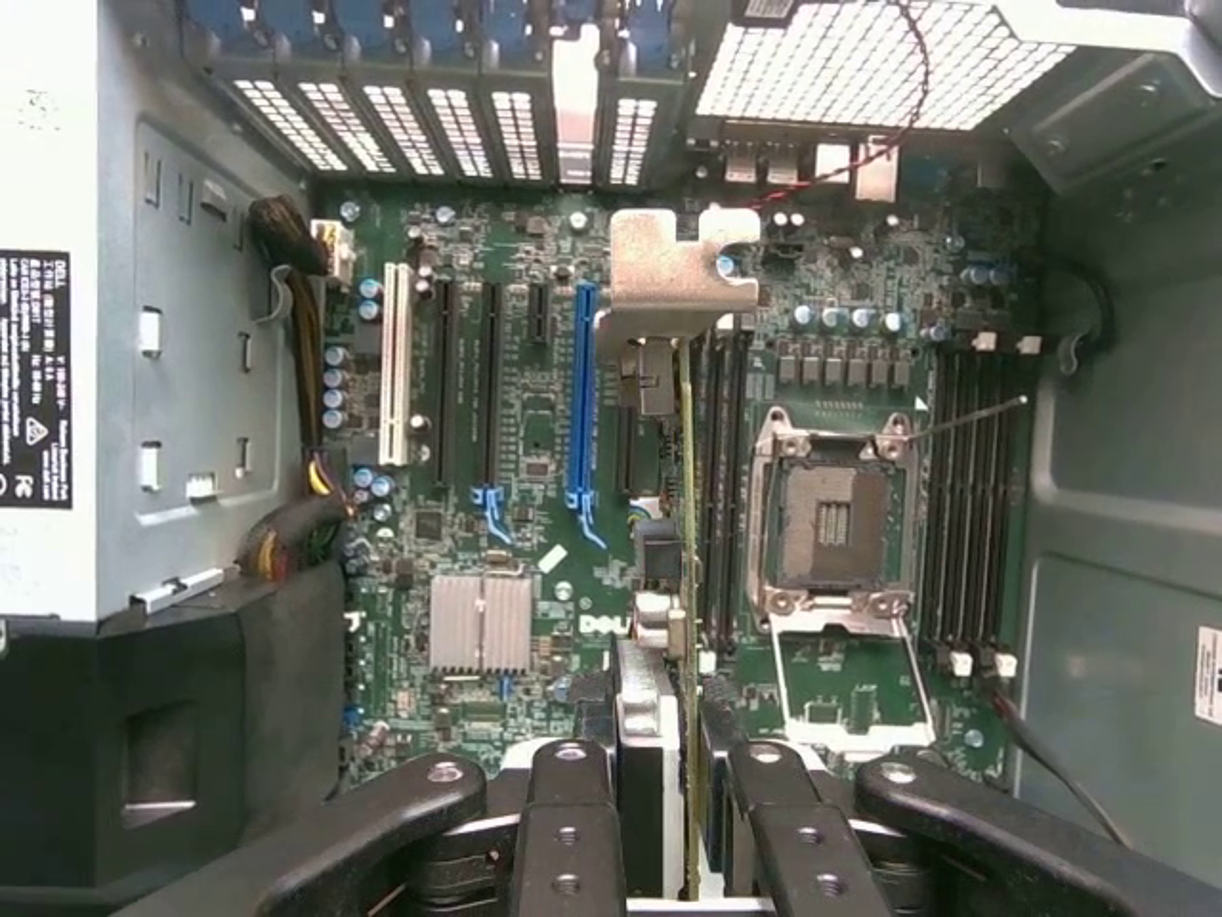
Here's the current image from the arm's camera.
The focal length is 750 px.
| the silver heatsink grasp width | 4.4 centimetres |
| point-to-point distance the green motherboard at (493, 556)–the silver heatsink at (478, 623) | 3.0 centimetres |
